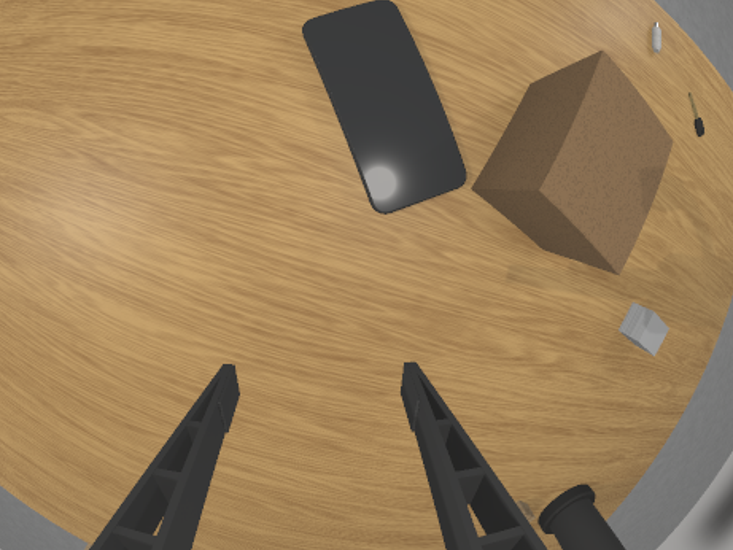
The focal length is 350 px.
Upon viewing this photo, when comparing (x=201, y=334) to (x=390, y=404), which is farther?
(x=390, y=404)

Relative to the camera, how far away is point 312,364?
26.9 centimetres

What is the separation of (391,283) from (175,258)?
0.167 meters

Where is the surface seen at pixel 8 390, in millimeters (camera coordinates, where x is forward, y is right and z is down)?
(245, -432, 160)

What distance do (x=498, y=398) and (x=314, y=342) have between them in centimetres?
18.2

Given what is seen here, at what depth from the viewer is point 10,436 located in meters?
0.262

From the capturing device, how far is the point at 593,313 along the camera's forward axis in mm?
293

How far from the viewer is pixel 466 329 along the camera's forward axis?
27.7 cm

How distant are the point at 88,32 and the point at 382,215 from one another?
1.011 feet

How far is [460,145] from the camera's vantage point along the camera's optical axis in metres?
0.241

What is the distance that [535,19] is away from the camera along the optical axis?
8.69 inches

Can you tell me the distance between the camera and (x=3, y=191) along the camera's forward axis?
19.6cm

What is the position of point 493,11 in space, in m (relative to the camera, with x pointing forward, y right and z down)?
(0.216, 0.115, -0.212)

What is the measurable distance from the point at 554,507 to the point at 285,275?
1.522ft

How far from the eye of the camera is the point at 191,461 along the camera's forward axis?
0.061 metres
